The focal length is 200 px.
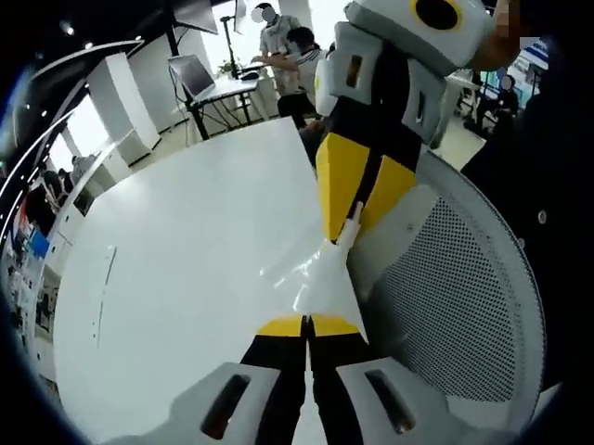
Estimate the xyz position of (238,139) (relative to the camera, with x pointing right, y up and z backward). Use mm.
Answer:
(-228, 298, -630)

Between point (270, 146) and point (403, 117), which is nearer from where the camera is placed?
point (403, 117)

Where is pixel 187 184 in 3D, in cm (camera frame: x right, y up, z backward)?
(-37.1, 12.2, -54.8)

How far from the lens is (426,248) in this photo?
0.663ft

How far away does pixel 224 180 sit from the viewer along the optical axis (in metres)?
0.495

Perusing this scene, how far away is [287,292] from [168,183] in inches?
25.18

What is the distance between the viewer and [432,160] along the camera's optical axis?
17.2 cm

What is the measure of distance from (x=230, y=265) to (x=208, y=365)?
188 millimetres

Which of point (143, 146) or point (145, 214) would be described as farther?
point (143, 146)

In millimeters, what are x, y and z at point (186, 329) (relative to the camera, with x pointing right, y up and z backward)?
(-211, -194, -272)

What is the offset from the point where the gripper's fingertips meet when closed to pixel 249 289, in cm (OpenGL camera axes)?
(-8.3, -5.8, -17.2)

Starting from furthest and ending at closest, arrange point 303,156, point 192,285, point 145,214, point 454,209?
point 145,214 > point 303,156 > point 192,285 > point 454,209

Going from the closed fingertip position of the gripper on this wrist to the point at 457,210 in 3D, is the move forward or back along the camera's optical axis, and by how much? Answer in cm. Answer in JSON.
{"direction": "forward", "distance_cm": 3.9}

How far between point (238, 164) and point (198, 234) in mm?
233

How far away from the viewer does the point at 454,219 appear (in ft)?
0.549

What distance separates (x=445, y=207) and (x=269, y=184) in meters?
0.354

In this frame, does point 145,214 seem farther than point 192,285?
Yes

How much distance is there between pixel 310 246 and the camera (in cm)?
31.7

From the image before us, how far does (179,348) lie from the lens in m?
0.250

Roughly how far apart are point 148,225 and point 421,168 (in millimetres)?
705

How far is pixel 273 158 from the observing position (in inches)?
19.30

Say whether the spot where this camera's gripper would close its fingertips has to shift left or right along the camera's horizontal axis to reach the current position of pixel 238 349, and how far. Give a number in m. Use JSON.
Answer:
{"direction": "left", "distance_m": 0.094}

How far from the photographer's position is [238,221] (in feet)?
1.285

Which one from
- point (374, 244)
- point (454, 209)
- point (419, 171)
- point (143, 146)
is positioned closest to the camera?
point (454, 209)

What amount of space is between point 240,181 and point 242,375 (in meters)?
0.468

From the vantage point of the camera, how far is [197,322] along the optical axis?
0.277 m

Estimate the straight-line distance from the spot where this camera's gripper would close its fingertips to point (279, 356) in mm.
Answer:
59
